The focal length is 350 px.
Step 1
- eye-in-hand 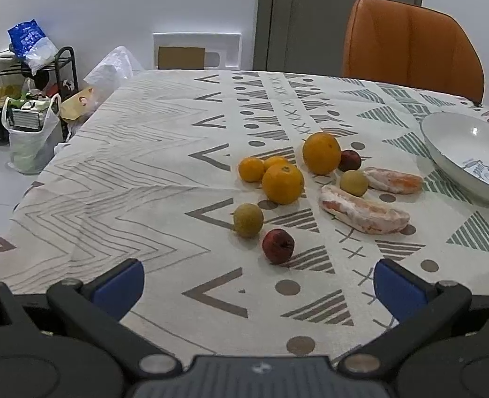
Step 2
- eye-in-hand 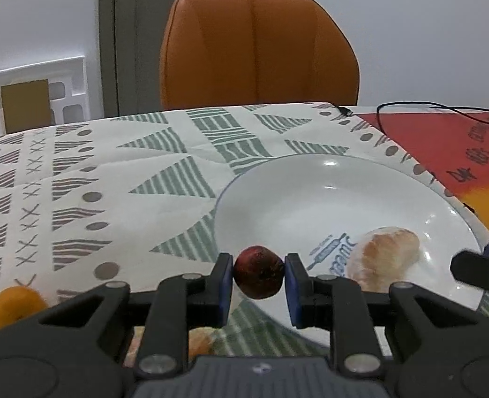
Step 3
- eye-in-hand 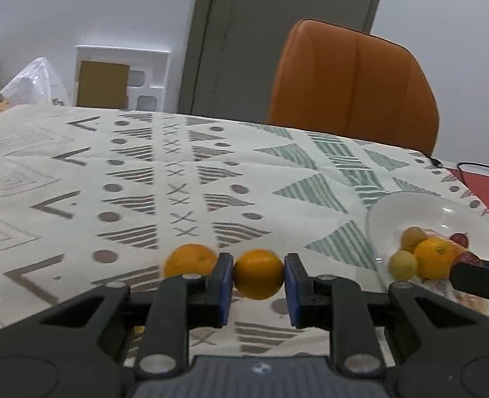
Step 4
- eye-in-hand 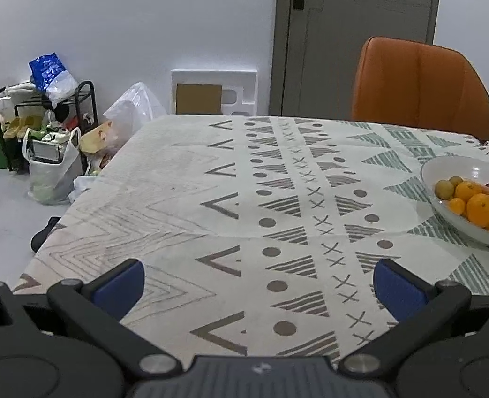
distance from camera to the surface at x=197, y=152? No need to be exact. 0.52 m from the camera.
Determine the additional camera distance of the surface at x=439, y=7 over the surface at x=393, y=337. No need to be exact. 1.39 m, approximately.
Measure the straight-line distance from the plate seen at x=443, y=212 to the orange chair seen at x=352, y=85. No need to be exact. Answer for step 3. 0.51 m or so.
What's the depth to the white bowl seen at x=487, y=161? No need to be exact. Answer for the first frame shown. It's about 0.40 m away.
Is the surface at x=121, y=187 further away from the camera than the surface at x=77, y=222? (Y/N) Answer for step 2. Y
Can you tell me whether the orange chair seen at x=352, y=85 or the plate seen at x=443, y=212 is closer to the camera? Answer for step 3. The plate is nearer the lens.
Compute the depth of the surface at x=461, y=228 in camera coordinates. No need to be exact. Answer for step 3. I'd estimate 0.33 m.
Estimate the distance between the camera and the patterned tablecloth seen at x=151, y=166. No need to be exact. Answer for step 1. That's 0.35 m.
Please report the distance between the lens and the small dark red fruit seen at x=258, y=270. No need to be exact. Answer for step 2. Approximately 0.13 m.
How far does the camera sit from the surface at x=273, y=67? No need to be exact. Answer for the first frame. The surface at x=273, y=67 sits about 1.76 m away.
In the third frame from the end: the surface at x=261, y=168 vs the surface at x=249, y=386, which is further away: That would be the surface at x=261, y=168.
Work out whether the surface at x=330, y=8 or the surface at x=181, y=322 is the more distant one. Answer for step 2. The surface at x=330, y=8, it's more distant.
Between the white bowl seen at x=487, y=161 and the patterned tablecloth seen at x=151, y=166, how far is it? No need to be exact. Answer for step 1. Around 0.44 m.
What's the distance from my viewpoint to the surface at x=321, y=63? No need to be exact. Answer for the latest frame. That's 1.71 m.
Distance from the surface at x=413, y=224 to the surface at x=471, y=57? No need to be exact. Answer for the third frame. That's roughly 1.02 m.
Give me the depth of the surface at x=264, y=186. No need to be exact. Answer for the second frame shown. It's about 0.29 m away.
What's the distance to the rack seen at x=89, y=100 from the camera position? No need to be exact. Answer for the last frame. 1.80 m.
